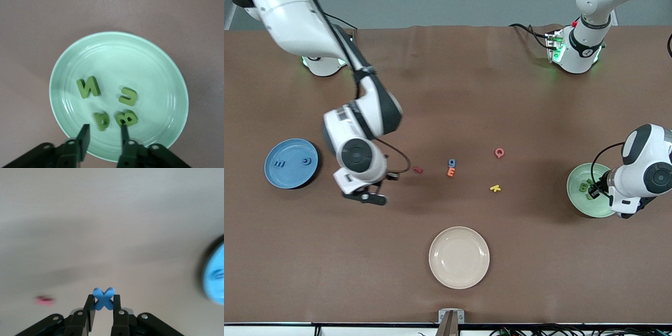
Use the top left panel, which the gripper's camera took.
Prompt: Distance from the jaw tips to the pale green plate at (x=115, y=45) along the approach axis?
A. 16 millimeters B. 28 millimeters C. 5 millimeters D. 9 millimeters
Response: B

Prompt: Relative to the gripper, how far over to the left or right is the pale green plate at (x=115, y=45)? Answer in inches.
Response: Right by 0.6 inches

